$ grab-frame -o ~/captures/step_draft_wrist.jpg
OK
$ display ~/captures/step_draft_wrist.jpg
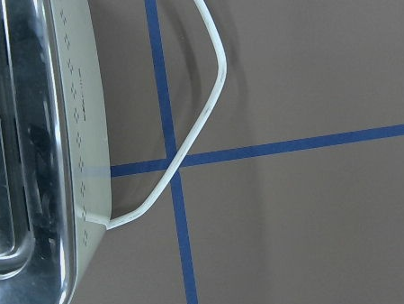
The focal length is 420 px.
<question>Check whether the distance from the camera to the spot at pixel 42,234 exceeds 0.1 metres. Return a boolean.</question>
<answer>true</answer>
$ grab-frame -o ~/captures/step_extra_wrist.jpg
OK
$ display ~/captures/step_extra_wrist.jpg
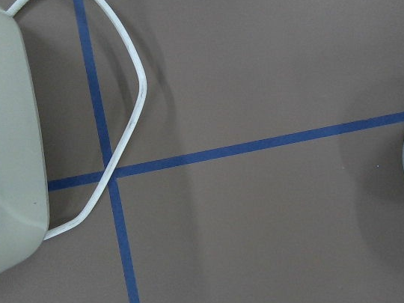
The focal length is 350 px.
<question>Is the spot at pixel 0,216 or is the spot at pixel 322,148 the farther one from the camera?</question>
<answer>the spot at pixel 322,148</answer>
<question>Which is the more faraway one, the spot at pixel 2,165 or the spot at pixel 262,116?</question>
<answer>the spot at pixel 262,116</answer>
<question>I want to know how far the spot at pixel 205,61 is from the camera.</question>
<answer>0.360 metres</answer>
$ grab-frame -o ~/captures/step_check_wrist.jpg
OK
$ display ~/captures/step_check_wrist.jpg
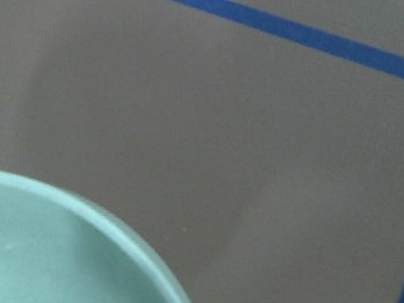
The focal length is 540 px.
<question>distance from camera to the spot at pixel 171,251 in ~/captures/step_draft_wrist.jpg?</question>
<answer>0.382 metres</answer>
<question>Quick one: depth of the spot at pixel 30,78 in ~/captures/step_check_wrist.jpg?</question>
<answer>0.318 metres</answer>
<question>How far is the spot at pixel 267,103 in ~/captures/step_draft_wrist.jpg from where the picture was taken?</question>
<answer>0.383 metres</answer>
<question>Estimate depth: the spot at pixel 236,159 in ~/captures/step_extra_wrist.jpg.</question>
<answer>0.356 metres</answer>
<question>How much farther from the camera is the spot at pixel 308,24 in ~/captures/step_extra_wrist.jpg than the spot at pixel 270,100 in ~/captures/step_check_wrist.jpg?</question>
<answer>0.074 metres</answer>
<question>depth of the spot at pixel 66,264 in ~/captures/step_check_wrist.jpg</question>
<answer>0.194 metres</answer>
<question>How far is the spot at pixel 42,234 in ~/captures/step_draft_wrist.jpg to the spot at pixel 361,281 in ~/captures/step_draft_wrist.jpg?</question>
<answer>0.316 metres</answer>
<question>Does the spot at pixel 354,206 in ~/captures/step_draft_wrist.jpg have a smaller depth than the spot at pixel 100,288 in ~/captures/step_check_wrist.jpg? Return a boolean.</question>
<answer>false</answer>
